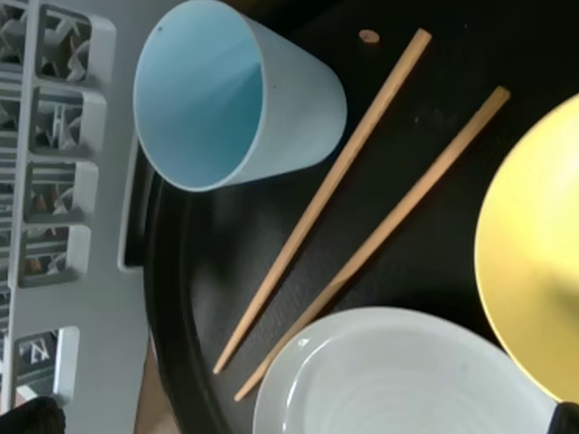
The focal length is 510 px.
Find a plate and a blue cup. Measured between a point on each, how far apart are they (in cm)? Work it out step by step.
Plate: pixel (403, 414), depth ≈ 26.6 cm
Blue cup: pixel (239, 99), depth ≈ 26.4 cm
Gap across the image ≈ 18.6 cm
Depth gap = 26.6 - 26.4 = 0.2 cm
Distance = √(gap across the image² + depth gap²) = √(18.6² + 0.2²) = 18.6 cm
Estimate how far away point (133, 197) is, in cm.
32.5
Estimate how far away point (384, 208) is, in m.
0.261
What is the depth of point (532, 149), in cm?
18.8
